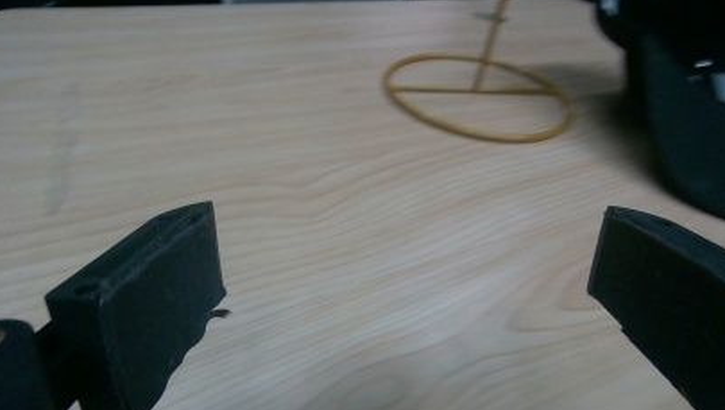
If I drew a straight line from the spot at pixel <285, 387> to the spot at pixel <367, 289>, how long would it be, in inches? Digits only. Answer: 2.1
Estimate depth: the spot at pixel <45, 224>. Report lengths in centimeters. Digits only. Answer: 18.7
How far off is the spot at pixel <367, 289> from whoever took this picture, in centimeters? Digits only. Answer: 17.3
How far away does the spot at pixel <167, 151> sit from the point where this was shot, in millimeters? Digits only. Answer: 238
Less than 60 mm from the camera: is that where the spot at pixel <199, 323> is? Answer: nope
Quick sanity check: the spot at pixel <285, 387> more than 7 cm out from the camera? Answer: yep
